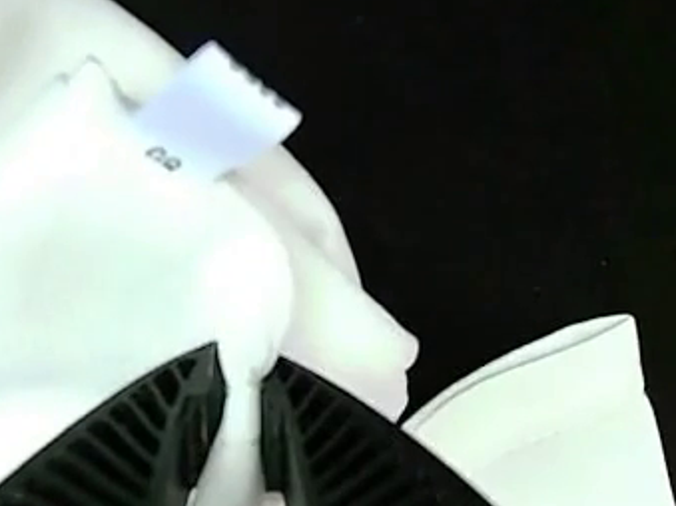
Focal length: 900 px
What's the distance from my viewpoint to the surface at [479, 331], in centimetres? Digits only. 19.8
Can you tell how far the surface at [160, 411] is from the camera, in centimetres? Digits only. 11.5
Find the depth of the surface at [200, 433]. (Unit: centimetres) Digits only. 12.0
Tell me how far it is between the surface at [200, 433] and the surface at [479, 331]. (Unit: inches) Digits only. 3.6
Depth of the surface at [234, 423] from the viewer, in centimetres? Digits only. 13.2
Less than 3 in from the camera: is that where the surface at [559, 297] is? no
